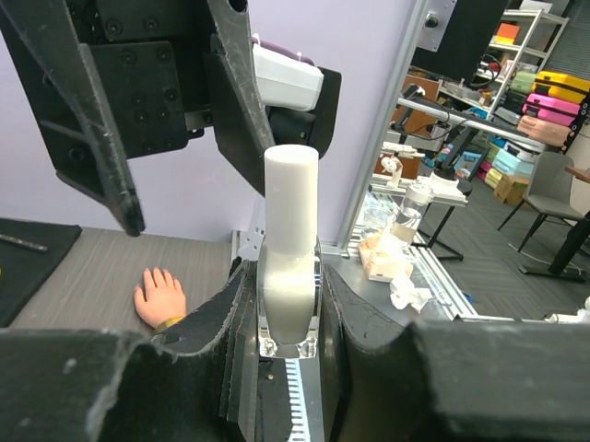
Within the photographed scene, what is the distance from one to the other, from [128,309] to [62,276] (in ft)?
0.511

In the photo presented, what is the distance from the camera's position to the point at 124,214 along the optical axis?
0.105 metres

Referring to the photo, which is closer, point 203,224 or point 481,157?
point 203,224

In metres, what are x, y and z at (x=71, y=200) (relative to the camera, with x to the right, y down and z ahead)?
(-0.522, -0.053, 0.834)

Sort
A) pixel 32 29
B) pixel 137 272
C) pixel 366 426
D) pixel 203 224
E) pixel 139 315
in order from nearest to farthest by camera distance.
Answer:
pixel 366 426, pixel 32 29, pixel 139 315, pixel 137 272, pixel 203 224

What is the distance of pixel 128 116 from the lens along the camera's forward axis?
0.163 m

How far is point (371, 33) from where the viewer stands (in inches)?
28.41

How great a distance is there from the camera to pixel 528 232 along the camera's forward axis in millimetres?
3190

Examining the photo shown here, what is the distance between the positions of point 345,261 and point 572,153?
13.991 ft

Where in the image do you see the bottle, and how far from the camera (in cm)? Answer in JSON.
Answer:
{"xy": [289, 285], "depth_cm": 11.0}

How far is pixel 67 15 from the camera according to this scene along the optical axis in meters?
0.113

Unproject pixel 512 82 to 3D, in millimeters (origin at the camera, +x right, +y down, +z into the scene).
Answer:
(2537, -1650, 4199)

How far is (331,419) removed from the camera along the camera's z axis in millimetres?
86

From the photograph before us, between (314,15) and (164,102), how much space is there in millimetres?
633

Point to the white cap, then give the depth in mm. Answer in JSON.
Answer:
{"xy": [291, 198], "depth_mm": 99}

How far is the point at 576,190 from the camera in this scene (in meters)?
3.280

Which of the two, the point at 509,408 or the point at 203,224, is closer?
the point at 509,408

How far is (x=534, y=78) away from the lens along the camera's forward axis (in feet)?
13.224

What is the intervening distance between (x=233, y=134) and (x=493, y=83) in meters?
5.028
